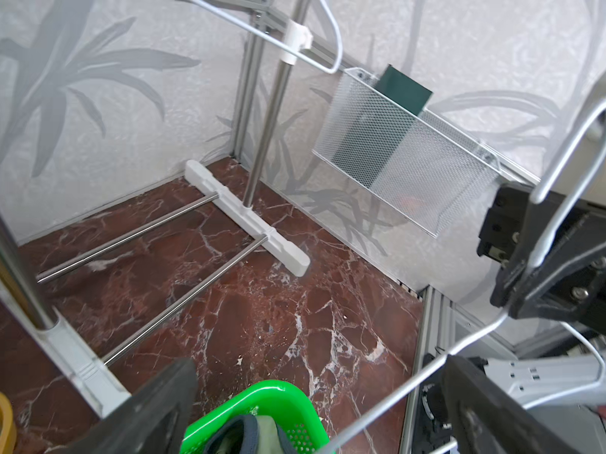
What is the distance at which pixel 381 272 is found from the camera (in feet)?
2.32

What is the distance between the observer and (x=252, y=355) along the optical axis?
457 millimetres

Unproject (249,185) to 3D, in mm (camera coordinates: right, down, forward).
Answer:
(-114, -84, 564)

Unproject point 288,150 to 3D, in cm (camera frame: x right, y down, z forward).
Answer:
(-4.1, -21.6, 77.1)

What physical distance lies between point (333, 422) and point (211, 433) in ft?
0.73

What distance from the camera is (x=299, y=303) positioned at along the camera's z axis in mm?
555

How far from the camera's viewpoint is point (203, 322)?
465mm

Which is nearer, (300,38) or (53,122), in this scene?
(300,38)

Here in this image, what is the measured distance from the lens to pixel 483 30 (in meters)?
0.45

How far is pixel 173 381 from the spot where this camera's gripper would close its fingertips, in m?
0.05

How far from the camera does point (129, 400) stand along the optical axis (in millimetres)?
76

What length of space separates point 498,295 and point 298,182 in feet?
2.31

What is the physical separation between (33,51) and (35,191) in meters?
0.21

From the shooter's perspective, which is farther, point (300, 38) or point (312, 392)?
point (312, 392)

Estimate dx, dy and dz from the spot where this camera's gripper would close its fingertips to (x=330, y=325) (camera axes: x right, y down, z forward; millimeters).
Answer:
(54, 148, 453)

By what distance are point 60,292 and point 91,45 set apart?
1.176 ft

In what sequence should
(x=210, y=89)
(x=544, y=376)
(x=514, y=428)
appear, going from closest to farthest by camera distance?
(x=514, y=428) < (x=544, y=376) < (x=210, y=89)

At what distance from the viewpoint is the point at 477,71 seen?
478 millimetres

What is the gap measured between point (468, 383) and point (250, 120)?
819 mm

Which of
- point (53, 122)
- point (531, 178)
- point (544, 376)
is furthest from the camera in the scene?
point (531, 178)

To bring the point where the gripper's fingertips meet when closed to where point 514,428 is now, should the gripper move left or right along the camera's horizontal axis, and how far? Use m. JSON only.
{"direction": "right", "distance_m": 0.045}

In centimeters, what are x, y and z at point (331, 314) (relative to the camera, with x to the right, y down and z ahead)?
(6.5, 18.2, 56.5)

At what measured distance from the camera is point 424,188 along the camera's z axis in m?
0.55

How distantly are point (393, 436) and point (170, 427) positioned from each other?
0.51 metres

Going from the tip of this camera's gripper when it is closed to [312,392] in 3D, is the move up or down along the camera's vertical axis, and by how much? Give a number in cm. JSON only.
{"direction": "down", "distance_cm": 22.4}

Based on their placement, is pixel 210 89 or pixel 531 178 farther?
pixel 210 89

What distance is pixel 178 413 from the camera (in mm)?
88
